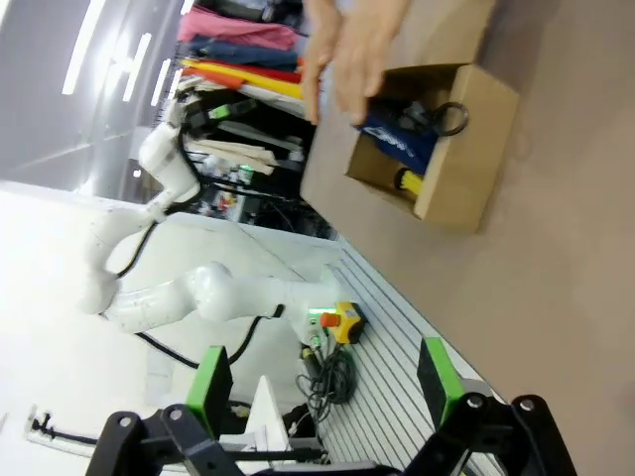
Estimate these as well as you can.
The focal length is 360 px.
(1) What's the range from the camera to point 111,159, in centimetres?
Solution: ~462.5 centimetres
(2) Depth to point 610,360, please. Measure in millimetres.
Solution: ~217 millimetres
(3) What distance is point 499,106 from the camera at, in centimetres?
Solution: ~35.0 centimetres
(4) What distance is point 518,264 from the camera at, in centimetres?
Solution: ~33.7 centimetres
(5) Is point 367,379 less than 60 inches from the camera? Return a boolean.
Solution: true
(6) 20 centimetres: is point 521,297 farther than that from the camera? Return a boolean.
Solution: true
